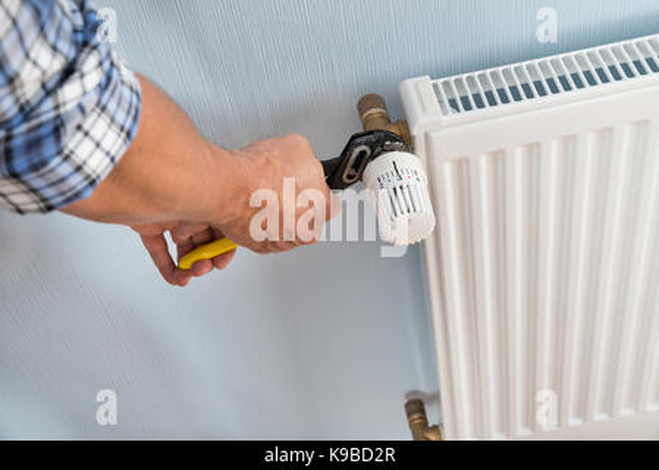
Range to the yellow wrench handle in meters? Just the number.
0.900
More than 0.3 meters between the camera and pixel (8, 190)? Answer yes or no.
yes
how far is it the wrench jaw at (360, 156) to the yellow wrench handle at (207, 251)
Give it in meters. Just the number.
0.154
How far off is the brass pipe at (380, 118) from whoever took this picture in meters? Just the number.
0.892
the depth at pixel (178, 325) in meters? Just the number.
1.115
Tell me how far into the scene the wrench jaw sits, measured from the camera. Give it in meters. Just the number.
0.852
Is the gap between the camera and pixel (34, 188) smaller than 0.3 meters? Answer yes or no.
no
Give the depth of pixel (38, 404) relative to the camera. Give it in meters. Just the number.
1.200
